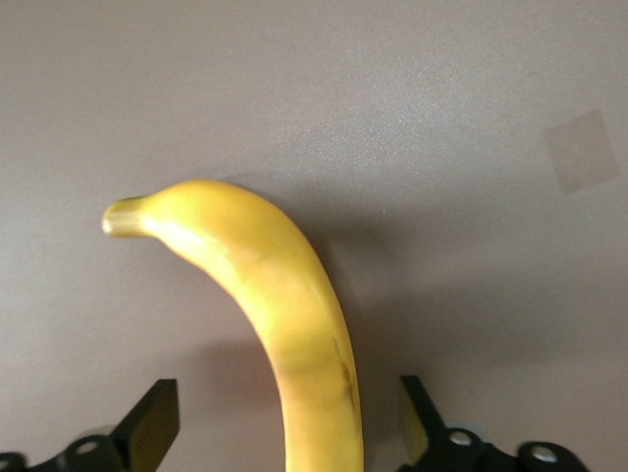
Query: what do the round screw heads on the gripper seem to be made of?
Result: shiny metal
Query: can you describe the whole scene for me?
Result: a yellow banana lies on a plain greyish-brown surface, with its stem pointing left and its lower end running out of the frame. two black gripper jaws with metal screws poke in at the bottom corners. there's a soft shadow to the right of the banana and a faint square patch near the right edge.
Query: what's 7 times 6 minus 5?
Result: 37
Query: For this image, determine the depth of the spot at pixel (121, 70). Answer in inches. Roughly is fine.
Result: 7 in
Query: Does the spot at pixel (561, 85) lie beyond 10 in of the camera? Yes or no?
Result: no
Query: What's the depth to the banana @ (291, 307), in inches? Roughly is fine.
Result: 6 in
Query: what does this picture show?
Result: a curved yellow banana on a plain greyish surface, between the two black jaws of a gripper.
